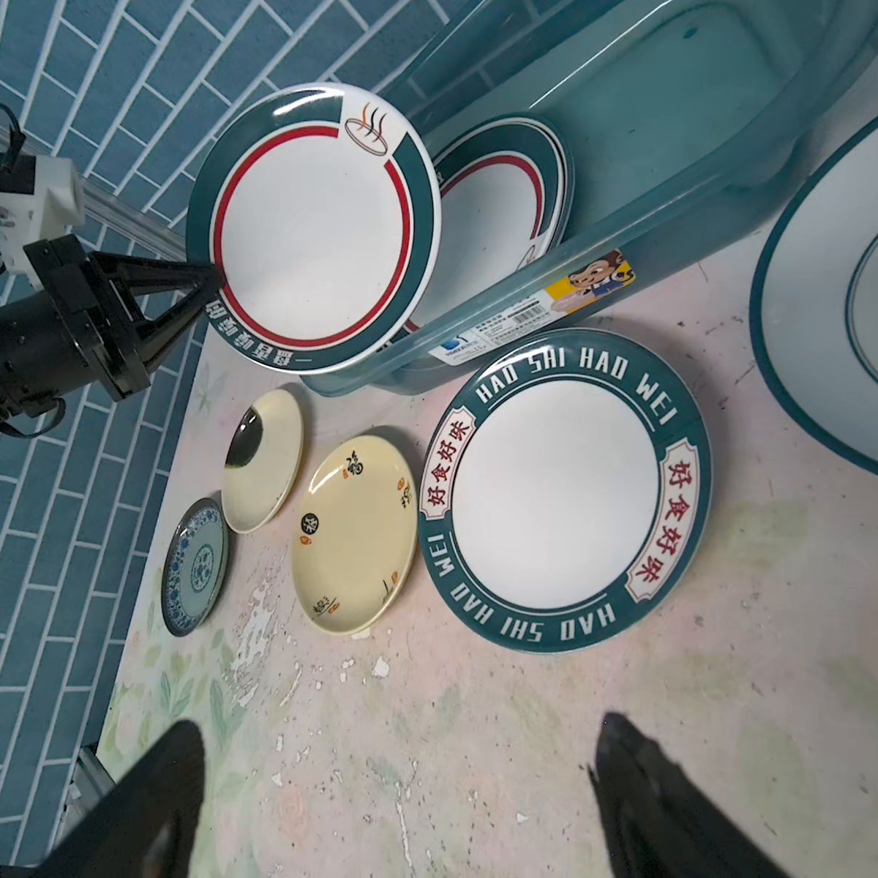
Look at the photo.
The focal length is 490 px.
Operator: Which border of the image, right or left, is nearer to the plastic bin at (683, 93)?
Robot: Right
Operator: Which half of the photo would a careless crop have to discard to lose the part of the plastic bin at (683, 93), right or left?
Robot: Right
